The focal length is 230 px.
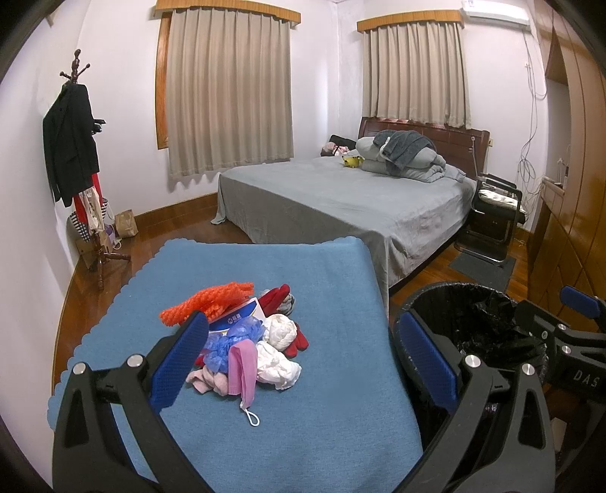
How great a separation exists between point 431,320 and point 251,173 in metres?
1.66

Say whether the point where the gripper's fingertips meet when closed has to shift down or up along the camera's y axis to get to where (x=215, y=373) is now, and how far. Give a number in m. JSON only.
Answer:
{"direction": "down", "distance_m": 0.123}

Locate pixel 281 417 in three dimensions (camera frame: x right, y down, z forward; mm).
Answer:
(-30, 212, 236)

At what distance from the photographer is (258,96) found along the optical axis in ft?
7.45

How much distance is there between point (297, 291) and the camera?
0.47 m

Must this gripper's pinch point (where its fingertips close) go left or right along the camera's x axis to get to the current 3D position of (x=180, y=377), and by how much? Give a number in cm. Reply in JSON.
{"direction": "left", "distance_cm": 5.1}

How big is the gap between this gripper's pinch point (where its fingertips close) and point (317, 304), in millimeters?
306

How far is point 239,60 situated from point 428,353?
2.94 m

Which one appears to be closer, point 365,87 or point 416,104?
point 416,104

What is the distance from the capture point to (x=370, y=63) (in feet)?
7.76

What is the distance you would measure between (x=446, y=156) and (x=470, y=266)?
1470mm

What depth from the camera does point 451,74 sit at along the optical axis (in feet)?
5.41

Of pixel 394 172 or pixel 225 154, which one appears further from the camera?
pixel 225 154

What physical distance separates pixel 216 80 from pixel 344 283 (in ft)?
8.38

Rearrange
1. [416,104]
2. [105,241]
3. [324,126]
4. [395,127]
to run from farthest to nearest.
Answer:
1. [324,126]
2. [395,127]
3. [416,104]
4. [105,241]

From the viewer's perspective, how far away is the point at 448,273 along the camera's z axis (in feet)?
4.40

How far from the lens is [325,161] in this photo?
2365mm

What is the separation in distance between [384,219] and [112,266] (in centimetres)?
200.1

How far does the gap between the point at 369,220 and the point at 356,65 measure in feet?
10.25

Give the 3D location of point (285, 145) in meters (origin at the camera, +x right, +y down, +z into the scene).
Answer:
(-0.261, -1.327, 2.793)

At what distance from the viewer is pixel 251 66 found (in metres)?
2.03

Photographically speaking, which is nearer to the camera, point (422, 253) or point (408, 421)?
point (408, 421)

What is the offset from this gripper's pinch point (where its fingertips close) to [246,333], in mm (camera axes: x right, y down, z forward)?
(-78, 77, 157)

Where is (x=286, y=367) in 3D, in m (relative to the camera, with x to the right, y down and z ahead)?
(-0.025, 0.152, 0.272)

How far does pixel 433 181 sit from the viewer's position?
167.1 centimetres

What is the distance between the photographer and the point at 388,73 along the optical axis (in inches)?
88.89

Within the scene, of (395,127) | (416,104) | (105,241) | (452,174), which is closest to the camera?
(105,241)
